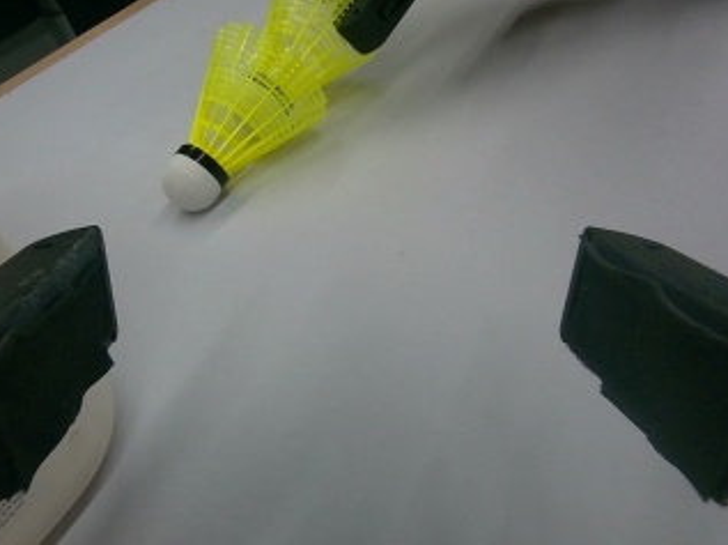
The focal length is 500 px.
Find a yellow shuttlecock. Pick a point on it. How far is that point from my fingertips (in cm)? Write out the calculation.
Where the fingertips would meet: pixel (347, 278), depth ~ 11.2 cm
Yellow shuttlecock: pixel (253, 113), depth ~ 22.6 cm
Ahead = object depth - fingertip depth = 22.6 - 11.2 = 11.4 cm
Right of the fingertips ~ -3.2 cm
Down from the fingertips ~ -7.3 cm
Straight-line distance = sqrt(ahead**2 + right**2 + down**2) = sqrt(11.4**2 + (-3.2)**2 + (-7.3)**2) = 13.9 cm
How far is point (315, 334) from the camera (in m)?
0.17
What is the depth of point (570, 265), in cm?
16.9
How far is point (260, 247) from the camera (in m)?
0.21
